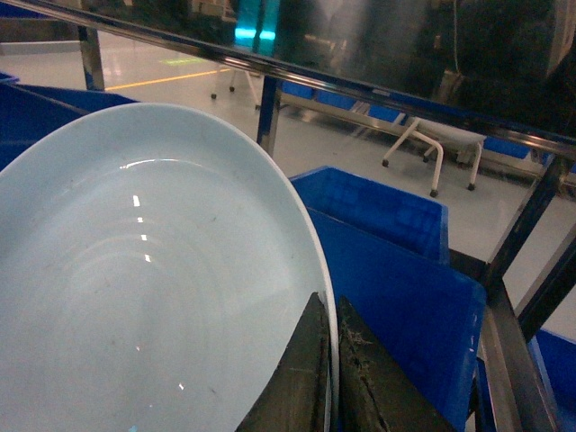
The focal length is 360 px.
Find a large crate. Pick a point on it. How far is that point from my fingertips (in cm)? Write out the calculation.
Where the fingertips would meet: at (325, 305), depth ≈ 10.1 cm
Large crate: at (412, 220), depth ≈ 90.0 cm
Ahead = object depth - fingertip depth = 90.0 - 10.1 = 79.9 cm
Right of the fingertips ≈ 28.9 cm
Down from the fingertips ≈ -3.1 cm
Straight-line distance = √(ahead² + right² + down²) = √(79.9² + 28.9² + (-3.1)²) = 85.0 cm
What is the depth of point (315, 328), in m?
0.082
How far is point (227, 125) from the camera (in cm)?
11.9
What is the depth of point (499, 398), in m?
0.566
